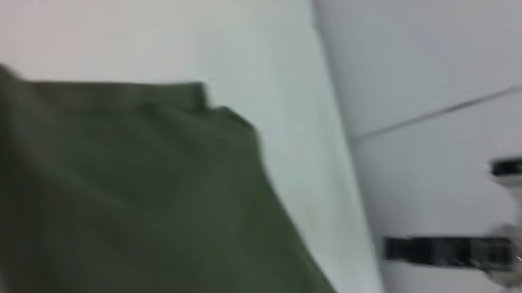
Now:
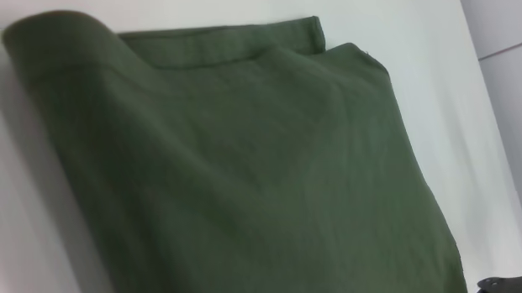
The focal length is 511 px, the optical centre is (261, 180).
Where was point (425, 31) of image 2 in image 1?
[297, 106]
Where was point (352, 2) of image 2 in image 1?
[234, 76]
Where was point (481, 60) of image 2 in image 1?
[346, 135]
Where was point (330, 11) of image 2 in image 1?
[215, 80]
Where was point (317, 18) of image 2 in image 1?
[203, 83]
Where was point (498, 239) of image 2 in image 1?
[357, 288]
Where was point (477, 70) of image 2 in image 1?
[342, 143]
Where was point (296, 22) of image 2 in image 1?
[184, 85]
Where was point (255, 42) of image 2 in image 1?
[148, 98]
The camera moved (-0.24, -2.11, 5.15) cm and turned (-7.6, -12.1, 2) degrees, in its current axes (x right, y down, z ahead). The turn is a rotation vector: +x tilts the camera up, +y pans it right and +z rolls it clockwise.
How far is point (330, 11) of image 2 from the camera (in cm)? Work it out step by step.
Same point in image 1: (215, 80)
Lens distortion: small
With the camera's turn undone = (215, 80) rotated by (7.6, 12.1, -2) degrees = (319, 7)
Disparity in x = 319 − 330 = -11 px
Pixels from centre = 319 − 261 = 58 px
Depth = (focal length × move right − pixels from centre × move ahead) ÷ disparity = (511 × (-0.24) − 58 × 5.15) ÷ (-11) = (-122.64 − 298.7) ÷ (-11) = -421.34 ÷ (-11) = 38.3 cm
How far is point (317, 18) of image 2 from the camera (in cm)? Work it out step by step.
Same point in image 1: (203, 83)
Lens distortion: small
With the camera's turn undone = (203, 83) rotated by (7.6, 12.1, -2) degrees = (307, 11)
Disparity in x = 307 − 317 = -10 px
Pixels from centre = 307 − 261 = 46 px
Depth = (focal length × move right − pixels from centre × move ahead) ÷ disparity = (511 × (-0.24) − 46 × 5.15) ÷ (-10) = (-122.64 − 236.9) ÷ (-10) = -359.54 ÷ (-10) = 36.0 cm
